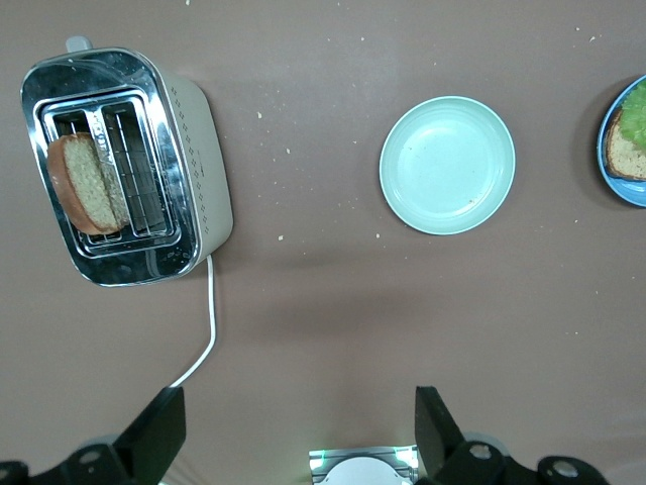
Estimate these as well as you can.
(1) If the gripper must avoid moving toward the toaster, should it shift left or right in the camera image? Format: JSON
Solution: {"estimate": "right"}
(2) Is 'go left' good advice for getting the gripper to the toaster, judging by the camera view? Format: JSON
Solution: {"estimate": "yes"}
